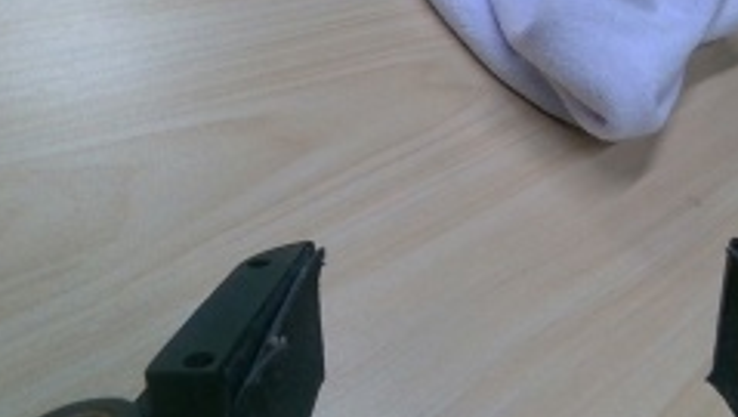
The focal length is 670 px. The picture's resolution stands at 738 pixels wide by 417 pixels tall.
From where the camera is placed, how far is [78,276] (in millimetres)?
174

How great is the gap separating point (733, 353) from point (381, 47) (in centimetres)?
20.5

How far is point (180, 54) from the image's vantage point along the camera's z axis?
24.0 centimetres

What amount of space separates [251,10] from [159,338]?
0.147 m

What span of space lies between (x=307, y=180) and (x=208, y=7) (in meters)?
0.092

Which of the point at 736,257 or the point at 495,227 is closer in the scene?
the point at 736,257

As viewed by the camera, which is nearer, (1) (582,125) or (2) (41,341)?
(2) (41,341)

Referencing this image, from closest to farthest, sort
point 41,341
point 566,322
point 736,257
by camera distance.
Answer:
point 736,257 < point 41,341 < point 566,322

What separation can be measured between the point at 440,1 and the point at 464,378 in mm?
179

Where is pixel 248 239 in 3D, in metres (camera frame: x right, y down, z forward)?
(-0.033, 0.009, 0.192)

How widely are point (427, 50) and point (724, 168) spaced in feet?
0.445

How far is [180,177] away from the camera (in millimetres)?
202

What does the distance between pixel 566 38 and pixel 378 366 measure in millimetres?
135

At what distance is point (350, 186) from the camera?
0.705 ft

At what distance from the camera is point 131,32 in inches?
9.51

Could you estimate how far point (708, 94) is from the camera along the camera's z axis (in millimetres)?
311

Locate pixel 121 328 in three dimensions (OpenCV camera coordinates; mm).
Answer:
(-58, 29, 167)

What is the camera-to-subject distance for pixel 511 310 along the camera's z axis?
0.640 feet

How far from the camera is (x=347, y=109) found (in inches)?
9.46

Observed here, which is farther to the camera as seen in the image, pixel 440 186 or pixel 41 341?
pixel 440 186

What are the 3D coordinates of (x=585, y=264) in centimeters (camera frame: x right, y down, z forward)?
(7.2, 1.8, 21.4)

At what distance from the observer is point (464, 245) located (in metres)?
0.208

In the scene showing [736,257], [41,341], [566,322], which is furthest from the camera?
[566,322]
